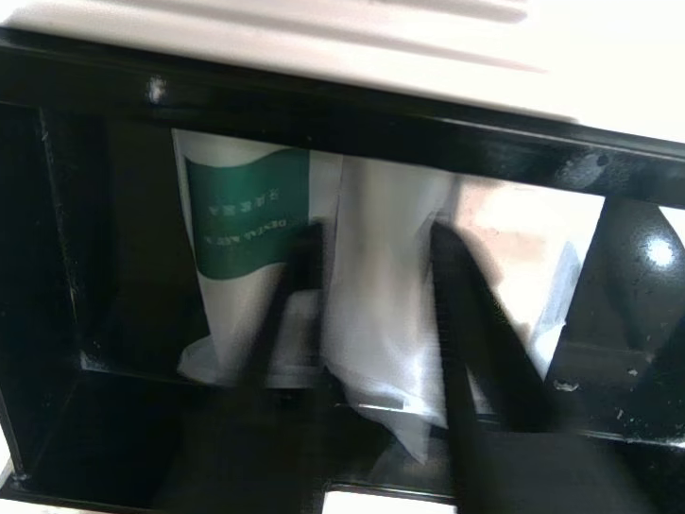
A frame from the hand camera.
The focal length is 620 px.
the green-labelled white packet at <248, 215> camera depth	12.2 cm.
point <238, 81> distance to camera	7.2 cm.
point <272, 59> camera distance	7.2 cm.
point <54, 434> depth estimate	16.4 cm.
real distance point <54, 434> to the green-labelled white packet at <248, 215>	9.2 cm.
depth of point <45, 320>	15.2 cm.
